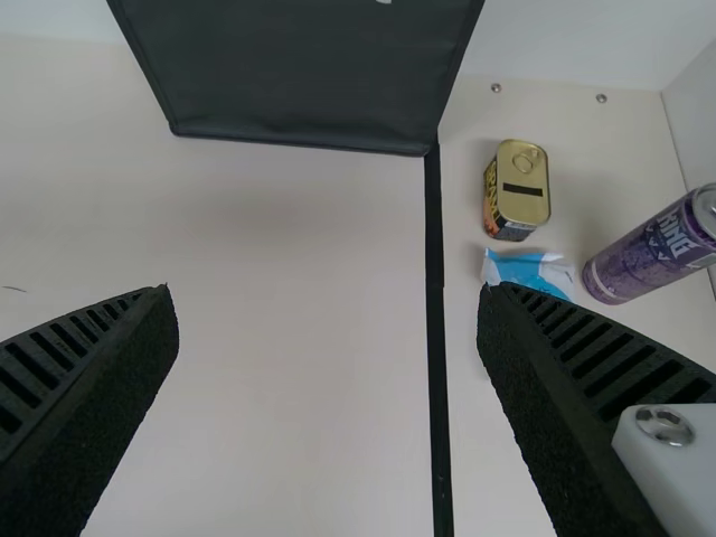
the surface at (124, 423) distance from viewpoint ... 8.8 centimetres.
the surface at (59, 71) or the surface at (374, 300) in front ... The surface at (374, 300).
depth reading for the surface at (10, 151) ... 47.0 centimetres.
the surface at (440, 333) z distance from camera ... 43.6 centimetres.
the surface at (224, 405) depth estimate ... 39.4 centimetres.
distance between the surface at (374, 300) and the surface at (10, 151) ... 42.3 centimetres.
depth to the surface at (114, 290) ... 42.5 centimetres.
